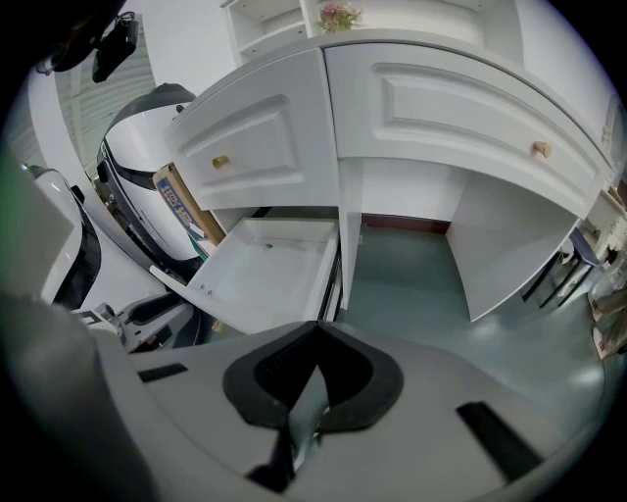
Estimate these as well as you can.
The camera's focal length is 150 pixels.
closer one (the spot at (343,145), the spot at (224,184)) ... the spot at (343,145)
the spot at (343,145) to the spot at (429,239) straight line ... 0.914 m
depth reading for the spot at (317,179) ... 0.207 m
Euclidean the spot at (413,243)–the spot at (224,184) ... 0.937 m
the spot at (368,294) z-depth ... 0.648 m
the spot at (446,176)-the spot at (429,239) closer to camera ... the spot at (446,176)
